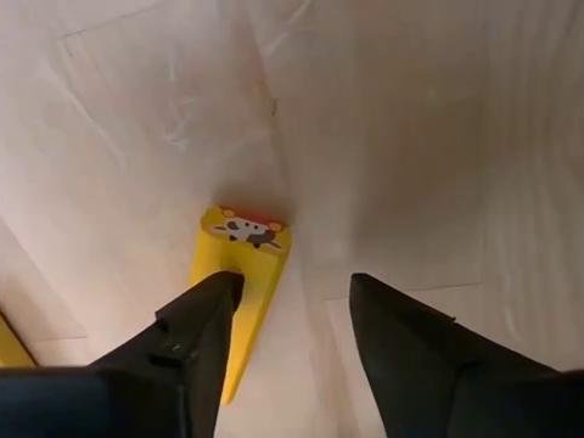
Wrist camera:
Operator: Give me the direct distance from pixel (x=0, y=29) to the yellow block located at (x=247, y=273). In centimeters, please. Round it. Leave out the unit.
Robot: 8
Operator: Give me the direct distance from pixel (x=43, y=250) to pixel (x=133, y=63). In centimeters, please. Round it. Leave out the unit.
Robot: 7
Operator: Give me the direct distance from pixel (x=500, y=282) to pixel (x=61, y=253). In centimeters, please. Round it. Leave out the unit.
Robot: 13
